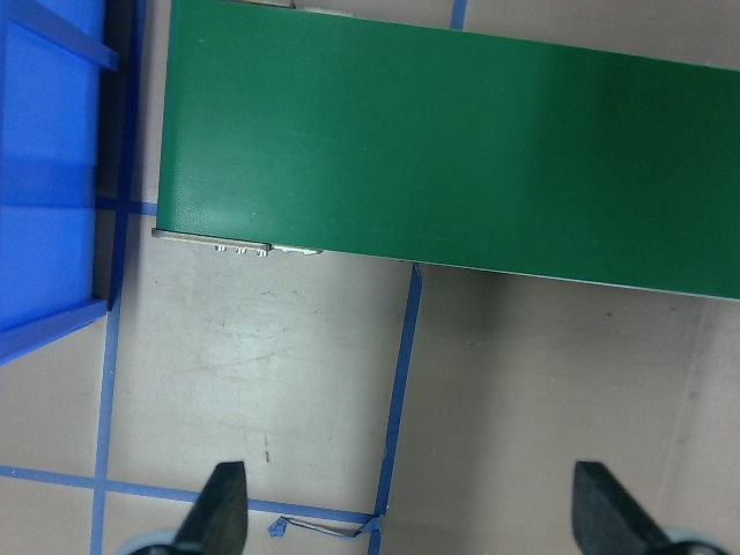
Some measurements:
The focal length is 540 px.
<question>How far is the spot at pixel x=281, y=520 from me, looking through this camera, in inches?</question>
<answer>18.1 in.</answer>
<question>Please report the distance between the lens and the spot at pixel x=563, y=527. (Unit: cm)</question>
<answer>46.4 cm.</answer>
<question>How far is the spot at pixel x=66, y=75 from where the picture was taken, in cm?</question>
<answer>35.5 cm.</answer>
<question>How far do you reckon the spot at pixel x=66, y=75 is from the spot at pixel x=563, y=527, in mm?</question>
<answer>520 mm.</answer>
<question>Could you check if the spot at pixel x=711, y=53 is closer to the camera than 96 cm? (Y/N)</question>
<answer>Y.</answer>
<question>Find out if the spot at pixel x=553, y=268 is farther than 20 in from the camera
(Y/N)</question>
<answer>N.</answer>
